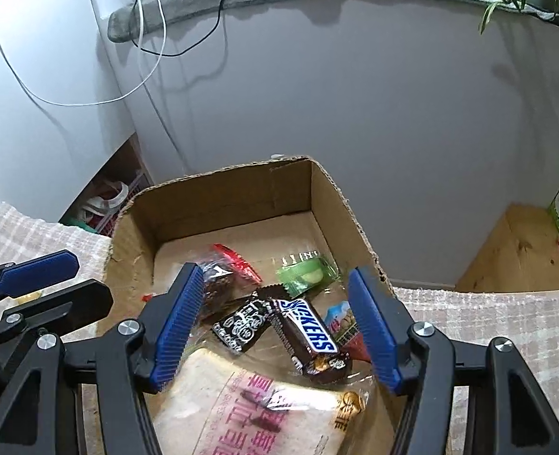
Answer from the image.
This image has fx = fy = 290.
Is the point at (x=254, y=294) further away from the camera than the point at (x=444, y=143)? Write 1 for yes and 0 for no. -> 0
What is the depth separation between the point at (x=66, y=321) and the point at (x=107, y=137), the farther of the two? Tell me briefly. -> 49.3 cm more distance.
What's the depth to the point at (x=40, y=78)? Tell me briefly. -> It's about 35.7 cm away.
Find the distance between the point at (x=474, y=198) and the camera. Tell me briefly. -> The depth is 56.2 cm.
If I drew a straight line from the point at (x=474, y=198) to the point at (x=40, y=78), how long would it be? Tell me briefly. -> ~94.2 cm
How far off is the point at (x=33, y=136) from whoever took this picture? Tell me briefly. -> The depth is 38.4 cm.
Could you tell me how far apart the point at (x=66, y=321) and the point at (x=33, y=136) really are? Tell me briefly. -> Estimated: 51.4 cm.
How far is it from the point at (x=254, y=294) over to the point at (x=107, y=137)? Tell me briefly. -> About 59.6 cm apart.
